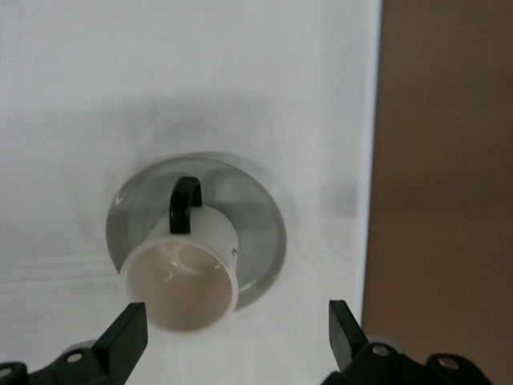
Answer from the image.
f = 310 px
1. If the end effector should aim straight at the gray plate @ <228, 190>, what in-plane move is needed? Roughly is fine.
2 cm to the left, then 5 cm up
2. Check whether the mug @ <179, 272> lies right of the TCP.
no
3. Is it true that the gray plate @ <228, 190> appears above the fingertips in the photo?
yes
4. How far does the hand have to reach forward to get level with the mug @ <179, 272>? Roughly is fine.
16 cm
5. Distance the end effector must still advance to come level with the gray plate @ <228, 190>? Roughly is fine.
14 cm
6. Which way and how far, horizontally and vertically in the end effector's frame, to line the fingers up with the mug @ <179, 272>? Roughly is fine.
7 cm to the left, then 4 cm down
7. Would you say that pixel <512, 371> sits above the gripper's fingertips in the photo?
no
